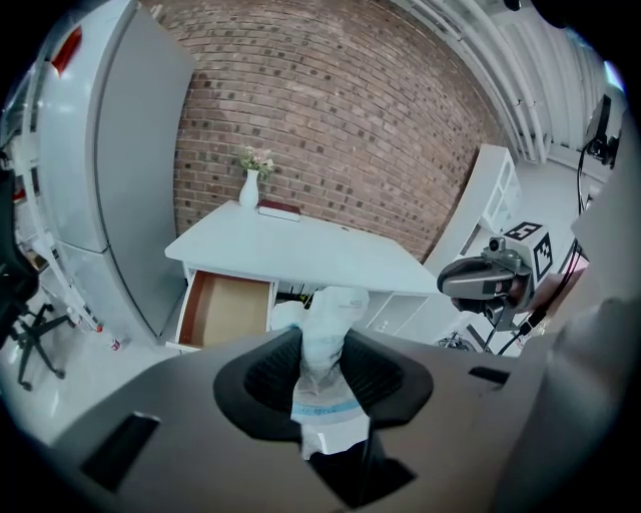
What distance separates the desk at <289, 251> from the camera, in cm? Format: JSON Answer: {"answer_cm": 55.3}
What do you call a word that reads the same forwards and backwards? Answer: A palindrome
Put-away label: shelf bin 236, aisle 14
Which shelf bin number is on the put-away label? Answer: The label gives shelf bin 236.
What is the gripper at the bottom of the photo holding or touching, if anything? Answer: A crumpled white plastic packet
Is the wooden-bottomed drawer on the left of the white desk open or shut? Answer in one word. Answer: Open
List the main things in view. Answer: Desk, drawer, vase of flowers, book, brick wall, tall grey cabinet or fridge, office chair, plastic packet, grippers
